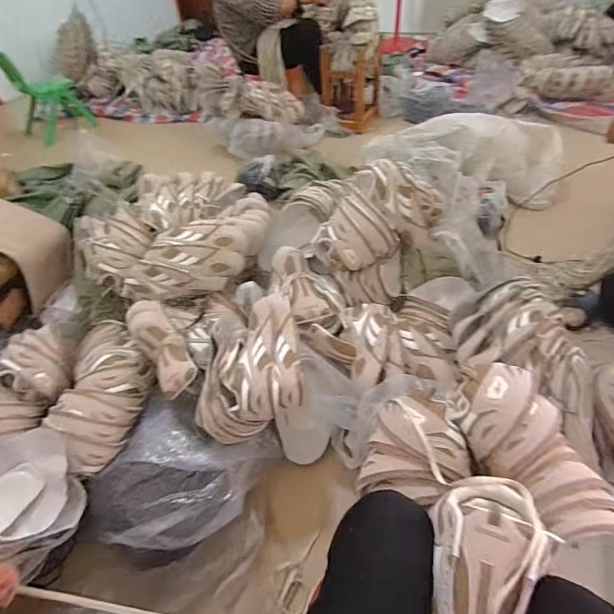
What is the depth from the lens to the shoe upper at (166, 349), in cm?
82.2
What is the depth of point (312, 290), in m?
0.90
